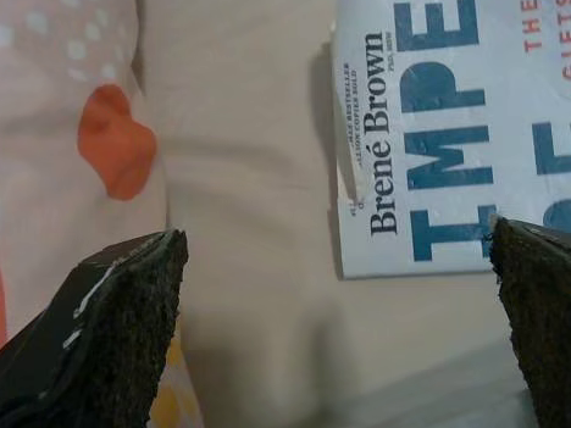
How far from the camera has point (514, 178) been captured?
227mm

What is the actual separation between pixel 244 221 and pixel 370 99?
0.09m

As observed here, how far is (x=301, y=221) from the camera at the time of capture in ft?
0.84

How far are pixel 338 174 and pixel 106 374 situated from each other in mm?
189

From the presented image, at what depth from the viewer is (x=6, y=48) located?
17.7cm

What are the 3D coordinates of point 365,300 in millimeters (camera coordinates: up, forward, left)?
(-42, 241, -38)

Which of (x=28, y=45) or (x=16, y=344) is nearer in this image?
(x=16, y=344)

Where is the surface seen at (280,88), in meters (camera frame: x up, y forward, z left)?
(0.069, 0.273, 0.003)

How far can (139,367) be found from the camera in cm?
8.4

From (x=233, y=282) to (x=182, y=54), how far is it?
140 millimetres

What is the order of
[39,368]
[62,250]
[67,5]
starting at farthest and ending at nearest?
1. [67,5]
2. [62,250]
3. [39,368]

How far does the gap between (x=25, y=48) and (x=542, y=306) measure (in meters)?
0.19

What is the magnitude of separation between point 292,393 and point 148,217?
0.11m

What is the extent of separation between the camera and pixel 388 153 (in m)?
0.24

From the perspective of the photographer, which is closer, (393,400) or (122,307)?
(122,307)

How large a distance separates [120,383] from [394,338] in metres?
0.18

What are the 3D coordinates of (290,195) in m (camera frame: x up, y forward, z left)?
(0.009, 0.259, -0.003)

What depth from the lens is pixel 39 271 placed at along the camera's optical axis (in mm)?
158

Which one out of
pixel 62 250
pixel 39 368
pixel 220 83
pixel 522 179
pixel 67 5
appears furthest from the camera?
pixel 220 83

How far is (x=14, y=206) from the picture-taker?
16.1 cm

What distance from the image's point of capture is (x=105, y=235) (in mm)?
185

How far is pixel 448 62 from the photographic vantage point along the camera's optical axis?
0.23 metres

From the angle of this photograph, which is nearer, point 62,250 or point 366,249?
point 62,250
